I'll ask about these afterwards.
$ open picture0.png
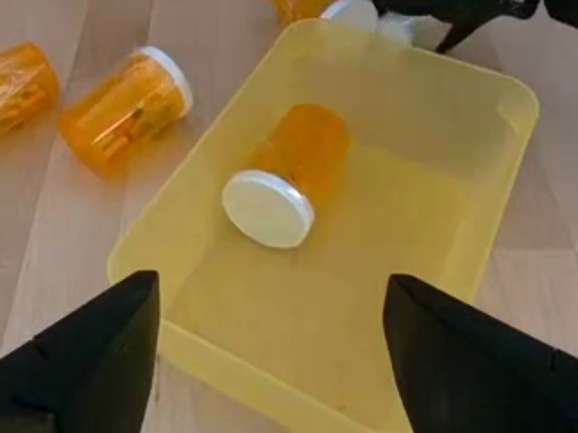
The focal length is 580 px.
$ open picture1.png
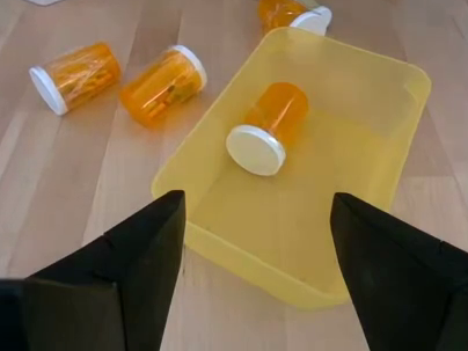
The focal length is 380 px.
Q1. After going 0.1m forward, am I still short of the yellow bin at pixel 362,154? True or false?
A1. true

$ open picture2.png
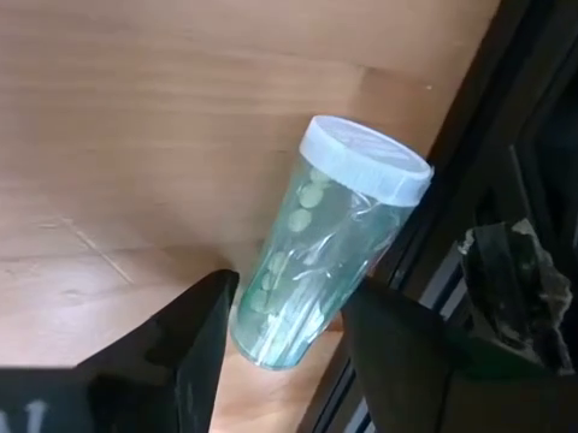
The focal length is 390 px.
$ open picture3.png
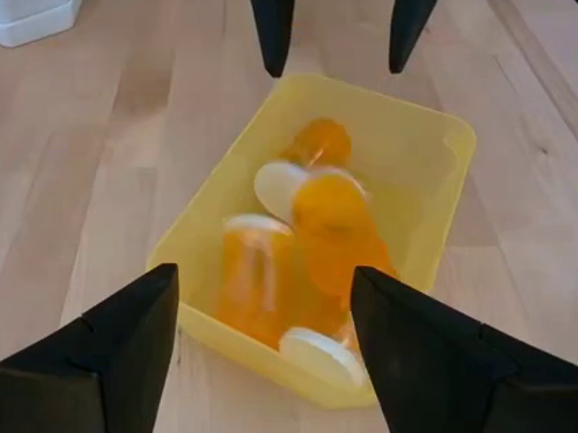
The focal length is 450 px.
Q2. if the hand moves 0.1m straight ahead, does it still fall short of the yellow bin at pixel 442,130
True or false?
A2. true

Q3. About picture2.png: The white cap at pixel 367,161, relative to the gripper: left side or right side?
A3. right

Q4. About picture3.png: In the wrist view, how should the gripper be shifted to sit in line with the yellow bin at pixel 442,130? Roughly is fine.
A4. right 0.13m and up 0.01m

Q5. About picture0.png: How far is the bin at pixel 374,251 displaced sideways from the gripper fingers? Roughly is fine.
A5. right 0.07m

